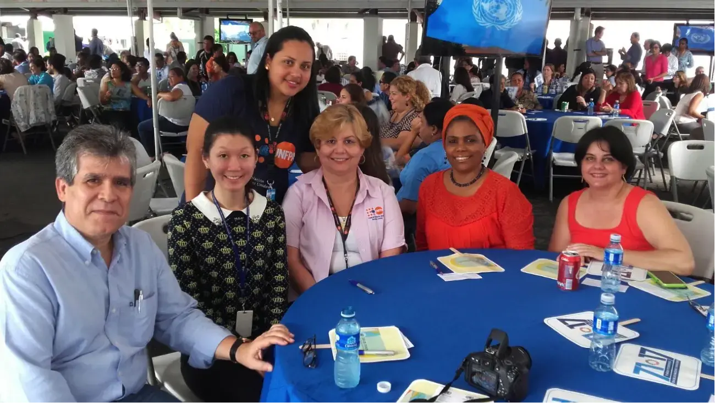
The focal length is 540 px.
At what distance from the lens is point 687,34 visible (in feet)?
50.2

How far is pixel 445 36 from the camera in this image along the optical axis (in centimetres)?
459

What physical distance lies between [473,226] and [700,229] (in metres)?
1.04

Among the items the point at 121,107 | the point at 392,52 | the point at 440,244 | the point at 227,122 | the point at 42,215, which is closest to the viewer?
the point at 227,122

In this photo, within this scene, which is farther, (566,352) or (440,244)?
(440,244)

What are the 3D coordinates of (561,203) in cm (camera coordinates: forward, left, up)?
(255, -96, -1)

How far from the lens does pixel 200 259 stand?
2.01 meters

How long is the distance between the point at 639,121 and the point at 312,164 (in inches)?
187

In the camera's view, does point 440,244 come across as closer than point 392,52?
Yes

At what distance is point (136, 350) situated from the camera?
5.13ft

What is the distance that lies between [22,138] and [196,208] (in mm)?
8271

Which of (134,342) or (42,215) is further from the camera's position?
(42,215)

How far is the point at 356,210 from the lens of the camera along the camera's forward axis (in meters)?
2.39

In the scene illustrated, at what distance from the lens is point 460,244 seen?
253cm

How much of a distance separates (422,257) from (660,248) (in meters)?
1.00

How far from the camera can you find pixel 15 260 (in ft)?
4.32

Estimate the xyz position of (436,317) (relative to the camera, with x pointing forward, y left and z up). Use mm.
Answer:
(1633, -238, -350)

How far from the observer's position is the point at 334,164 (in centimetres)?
239

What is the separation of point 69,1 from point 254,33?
48.7 feet

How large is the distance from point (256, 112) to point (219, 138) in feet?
1.53

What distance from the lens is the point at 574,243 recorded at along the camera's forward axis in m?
2.43

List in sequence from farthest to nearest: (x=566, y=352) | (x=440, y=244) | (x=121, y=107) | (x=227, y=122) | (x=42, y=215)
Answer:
1. (x=121, y=107)
2. (x=42, y=215)
3. (x=440, y=244)
4. (x=227, y=122)
5. (x=566, y=352)

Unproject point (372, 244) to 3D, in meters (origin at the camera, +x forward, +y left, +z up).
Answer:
(2.40, -0.06, -0.19)
